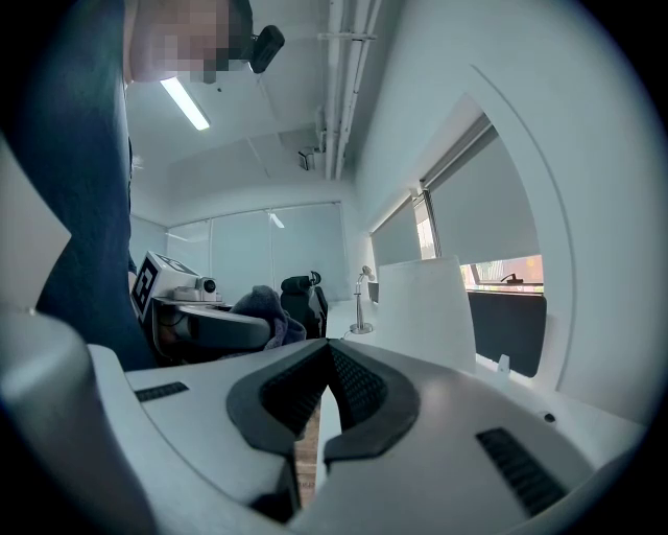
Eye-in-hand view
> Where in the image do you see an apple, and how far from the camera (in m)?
I don't see an apple.
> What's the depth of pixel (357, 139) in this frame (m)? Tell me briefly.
Approximately 2.07 metres.
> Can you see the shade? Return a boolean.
true
